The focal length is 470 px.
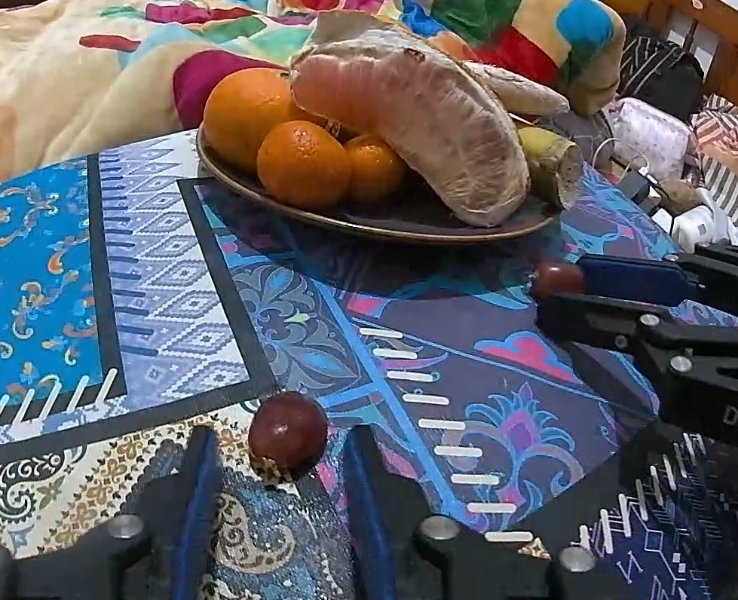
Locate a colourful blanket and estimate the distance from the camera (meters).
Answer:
(19, 62), 0.376 meters

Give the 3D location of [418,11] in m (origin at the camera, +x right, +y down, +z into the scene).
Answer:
(0.105, -0.486, 0.677)

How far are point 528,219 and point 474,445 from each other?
110mm

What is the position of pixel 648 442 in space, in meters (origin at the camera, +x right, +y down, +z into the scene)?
(0.106, 0.050, 0.144)

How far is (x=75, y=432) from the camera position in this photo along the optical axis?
0.115 meters

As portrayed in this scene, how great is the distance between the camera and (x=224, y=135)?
188 millimetres

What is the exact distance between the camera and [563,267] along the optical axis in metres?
0.184

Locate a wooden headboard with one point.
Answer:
[682,16]

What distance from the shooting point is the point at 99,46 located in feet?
1.384

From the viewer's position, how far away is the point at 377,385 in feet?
0.482

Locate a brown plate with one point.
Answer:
(380,225)

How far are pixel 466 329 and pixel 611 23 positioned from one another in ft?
2.160

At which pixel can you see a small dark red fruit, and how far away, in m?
[289, 431], 0.118 m

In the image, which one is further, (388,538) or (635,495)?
(635,495)

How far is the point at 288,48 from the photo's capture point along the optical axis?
492 millimetres

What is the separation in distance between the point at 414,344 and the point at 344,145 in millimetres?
91

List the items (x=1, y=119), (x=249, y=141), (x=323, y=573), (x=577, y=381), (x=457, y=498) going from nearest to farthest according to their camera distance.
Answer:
1. (x=323, y=573)
2. (x=457, y=498)
3. (x=577, y=381)
4. (x=249, y=141)
5. (x=1, y=119)

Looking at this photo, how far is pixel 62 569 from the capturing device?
53 millimetres

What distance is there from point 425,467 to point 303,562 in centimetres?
4.5

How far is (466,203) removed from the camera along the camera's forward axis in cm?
19.2

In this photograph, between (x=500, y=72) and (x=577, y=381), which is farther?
(x=500, y=72)
